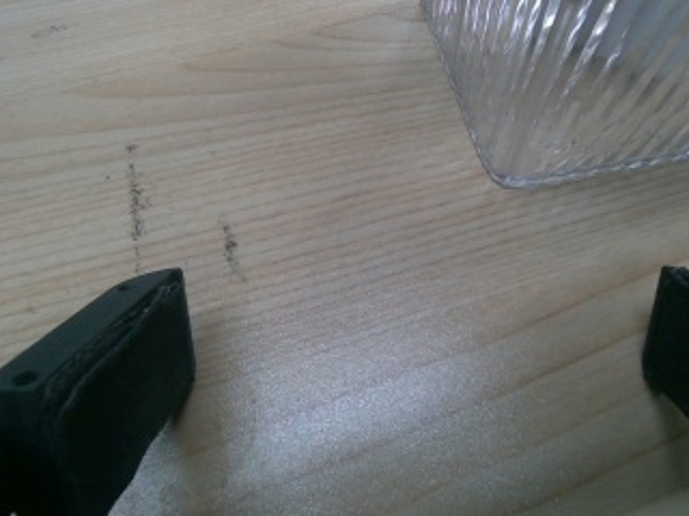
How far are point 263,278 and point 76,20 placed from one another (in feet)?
0.36

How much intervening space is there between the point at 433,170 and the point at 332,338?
0.178 ft

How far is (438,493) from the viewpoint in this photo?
0.09 meters

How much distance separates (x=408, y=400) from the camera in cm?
10.1

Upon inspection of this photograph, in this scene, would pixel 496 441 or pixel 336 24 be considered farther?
pixel 336 24

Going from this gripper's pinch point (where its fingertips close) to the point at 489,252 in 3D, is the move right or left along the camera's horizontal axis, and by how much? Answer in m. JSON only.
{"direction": "right", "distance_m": 0.021}

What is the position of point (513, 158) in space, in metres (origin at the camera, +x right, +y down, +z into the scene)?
(0.039, -0.023, 0.106)

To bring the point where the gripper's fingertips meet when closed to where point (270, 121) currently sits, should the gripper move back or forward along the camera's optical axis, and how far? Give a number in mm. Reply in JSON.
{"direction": "forward", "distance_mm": 22}

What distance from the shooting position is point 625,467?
94 mm

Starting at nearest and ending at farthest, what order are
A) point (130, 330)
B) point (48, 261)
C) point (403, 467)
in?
point (130, 330) < point (403, 467) < point (48, 261)

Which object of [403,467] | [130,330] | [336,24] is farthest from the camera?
[336,24]

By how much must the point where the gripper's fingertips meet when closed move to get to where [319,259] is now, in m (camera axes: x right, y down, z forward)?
(-0.021, -0.007, 0.004)

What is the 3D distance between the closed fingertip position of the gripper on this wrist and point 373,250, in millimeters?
13

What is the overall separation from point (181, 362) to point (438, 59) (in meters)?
0.12

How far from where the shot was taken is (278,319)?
0.360 ft

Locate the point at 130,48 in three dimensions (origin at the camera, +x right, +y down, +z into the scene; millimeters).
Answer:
(-66, -65, 147)

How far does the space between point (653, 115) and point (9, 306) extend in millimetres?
155

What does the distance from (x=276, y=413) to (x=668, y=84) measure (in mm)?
108

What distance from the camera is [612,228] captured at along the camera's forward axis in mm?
119

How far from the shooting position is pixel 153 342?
75 millimetres

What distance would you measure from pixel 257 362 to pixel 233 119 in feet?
0.23

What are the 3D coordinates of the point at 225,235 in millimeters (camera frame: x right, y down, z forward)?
(-30, -6, 120)

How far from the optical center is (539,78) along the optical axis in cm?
8.1

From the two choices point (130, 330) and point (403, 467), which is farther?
point (403, 467)

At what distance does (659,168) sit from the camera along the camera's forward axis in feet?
0.42

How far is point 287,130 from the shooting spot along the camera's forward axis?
5.27 inches
